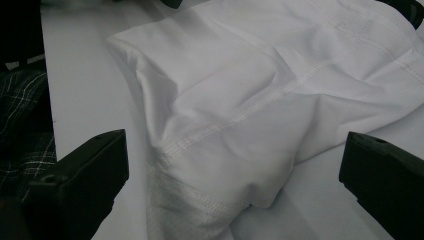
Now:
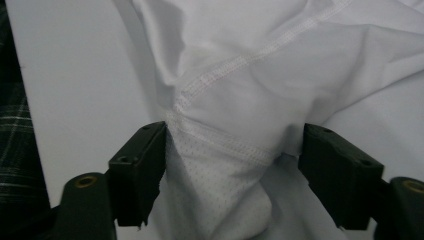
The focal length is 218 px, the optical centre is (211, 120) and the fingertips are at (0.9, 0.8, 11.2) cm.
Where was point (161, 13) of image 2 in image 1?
[157, 86]
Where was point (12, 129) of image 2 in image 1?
[35, 172]
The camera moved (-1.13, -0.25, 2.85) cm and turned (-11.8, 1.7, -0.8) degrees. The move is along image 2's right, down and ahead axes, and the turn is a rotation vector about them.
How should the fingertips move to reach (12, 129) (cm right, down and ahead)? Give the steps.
In image 1: (35, 172)
Lens distortion: small
With the camera's turn undone = (35, 172) rotated by (11.8, -1.7, 0.8) degrees = (29, 124)
Disparity in x = 29 - 12 = 17 px
Pixels from centre = 29 - 211 = -182 px
Depth = (focal length · move right - pixels from centre · move ahead) / disparity = (218 · (-1.13) - (-182) · 2.85) / 17 = (-246.34 - (-518.7)) / 17 = 272.36 / 17 = 16.0 cm
Right of the camera = (x - centre x) · depth / focal length = (12 - 211) · 16.0 / 218 = -14.6 cm
Down from the camera = (y - centre y) · depth / focal length = (129 - 120) · 16.0 / 218 = 0.7 cm
From the fingertips = (right, down, depth) - fingertips = (-14.6, 0.7, 16.0) - (0.9, 0.8, 11.2) = (-15.5, -0.1, 4.8) cm
Between the fingers? no
